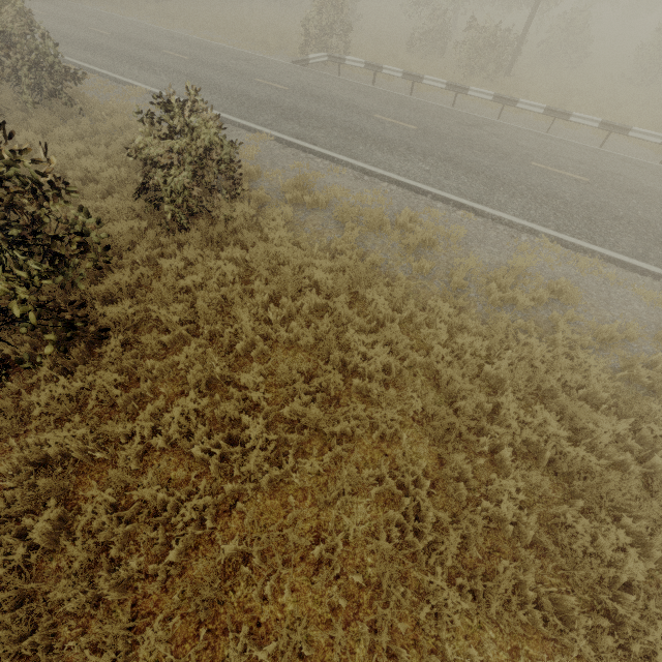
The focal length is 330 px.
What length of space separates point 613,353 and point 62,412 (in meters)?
9.56

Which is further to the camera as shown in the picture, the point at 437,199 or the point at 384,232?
the point at 437,199

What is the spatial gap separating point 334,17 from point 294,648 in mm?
23091

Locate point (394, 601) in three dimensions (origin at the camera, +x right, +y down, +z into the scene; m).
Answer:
(0.71, 3.03, 3.71)

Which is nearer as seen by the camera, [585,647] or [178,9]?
[585,647]

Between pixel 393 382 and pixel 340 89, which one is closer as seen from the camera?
pixel 393 382

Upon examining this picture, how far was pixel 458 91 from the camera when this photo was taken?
1389cm

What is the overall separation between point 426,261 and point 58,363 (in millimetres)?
7072

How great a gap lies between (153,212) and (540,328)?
9.07m

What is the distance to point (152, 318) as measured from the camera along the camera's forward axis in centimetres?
569

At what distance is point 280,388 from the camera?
554 centimetres

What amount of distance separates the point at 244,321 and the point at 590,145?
50.3ft

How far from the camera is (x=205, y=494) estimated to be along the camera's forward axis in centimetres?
445

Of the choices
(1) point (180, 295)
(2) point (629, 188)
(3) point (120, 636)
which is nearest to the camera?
(3) point (120, 636)

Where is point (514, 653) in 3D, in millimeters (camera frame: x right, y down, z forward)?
(2042, 3584, 3682)

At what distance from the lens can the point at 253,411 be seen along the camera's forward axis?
17.2 feet

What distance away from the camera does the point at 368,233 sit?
8.20 meters

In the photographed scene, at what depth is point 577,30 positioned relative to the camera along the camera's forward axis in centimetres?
1920

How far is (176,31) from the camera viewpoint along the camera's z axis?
1919 cm

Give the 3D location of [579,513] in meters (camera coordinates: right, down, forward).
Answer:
(3.24, 2.37, 4.30)

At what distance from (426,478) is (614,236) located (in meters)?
8.36

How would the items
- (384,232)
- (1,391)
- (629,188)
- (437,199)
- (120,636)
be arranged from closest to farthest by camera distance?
(120,636) → (1,391) → (384,232) → (437,199) → (629,188)

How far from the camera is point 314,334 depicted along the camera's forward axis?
557 centimetres
